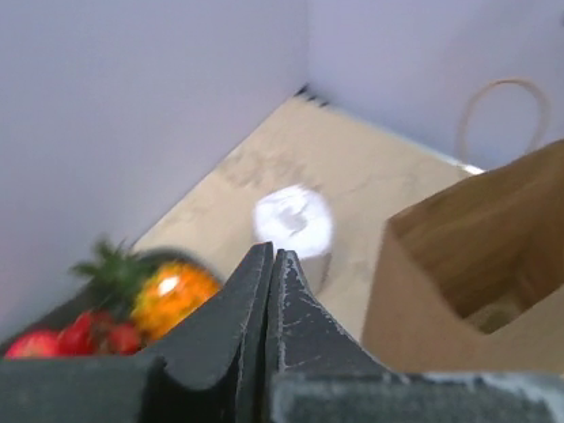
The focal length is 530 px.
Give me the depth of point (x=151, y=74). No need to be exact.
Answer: 26 in
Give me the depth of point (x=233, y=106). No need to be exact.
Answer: 34 in
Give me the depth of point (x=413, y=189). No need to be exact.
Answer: 34 in
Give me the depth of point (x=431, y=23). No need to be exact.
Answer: 33 in
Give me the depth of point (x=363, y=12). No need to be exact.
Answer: 35 in
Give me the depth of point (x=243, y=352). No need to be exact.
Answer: 3 in
